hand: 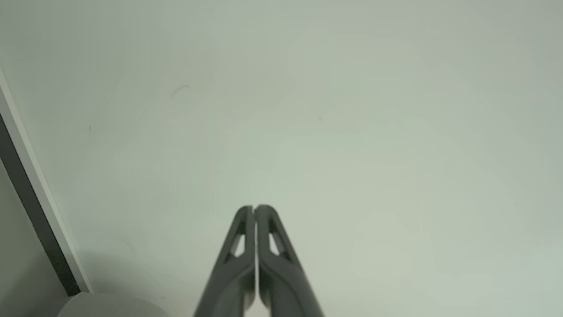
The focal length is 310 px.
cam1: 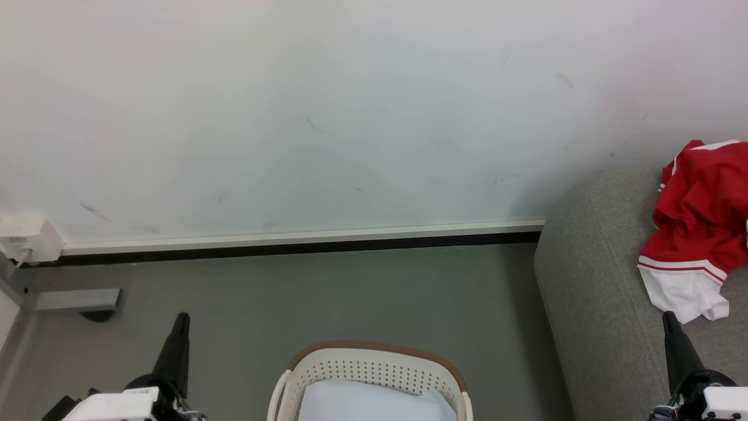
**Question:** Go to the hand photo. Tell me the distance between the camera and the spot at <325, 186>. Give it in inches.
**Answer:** 25.2

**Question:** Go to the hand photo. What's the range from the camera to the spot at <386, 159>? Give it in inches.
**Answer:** 24.5

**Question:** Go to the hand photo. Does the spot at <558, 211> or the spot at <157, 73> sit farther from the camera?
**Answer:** spot at <558, 211>

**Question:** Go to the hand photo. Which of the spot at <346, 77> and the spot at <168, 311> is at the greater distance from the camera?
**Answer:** spot at <168, 311>

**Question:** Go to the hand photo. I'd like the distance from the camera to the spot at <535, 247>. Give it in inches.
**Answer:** 29.7

